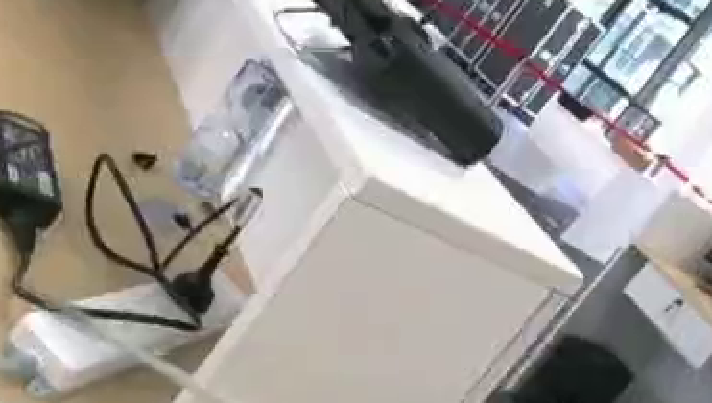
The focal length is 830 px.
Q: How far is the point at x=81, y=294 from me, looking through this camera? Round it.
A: 61 centimeters.
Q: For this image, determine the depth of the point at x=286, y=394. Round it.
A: 48 centimeters.
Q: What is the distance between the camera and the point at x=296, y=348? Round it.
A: 47 centimeters.
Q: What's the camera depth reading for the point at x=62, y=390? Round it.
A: 52 centimeters.
